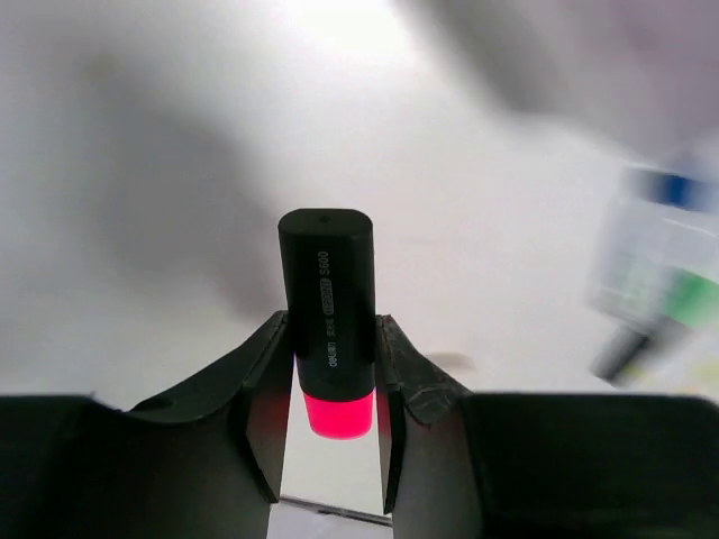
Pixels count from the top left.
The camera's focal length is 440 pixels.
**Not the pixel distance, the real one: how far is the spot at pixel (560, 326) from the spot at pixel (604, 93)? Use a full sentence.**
The distance from the spot at pixel (560, 326) to the spot at pixel (604, 93) is 15.6 cm.

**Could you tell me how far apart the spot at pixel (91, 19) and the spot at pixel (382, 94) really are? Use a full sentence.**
The estimated distance from the spot at pixel (382, 94) to the spot at pixel (91, 19) is 10.7 cm.

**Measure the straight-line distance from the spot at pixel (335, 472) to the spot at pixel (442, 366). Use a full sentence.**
The estimated distance from the spot at pixel (442, 366) to the spot at pixel (335, 472) is 12.7 cm.

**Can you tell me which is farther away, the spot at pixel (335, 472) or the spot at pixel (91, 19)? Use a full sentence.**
Comparing the spot at pixel (335, 472) with the spot at pixel (91, 19), the object at greater depth is the spot at pixel (335, 472).

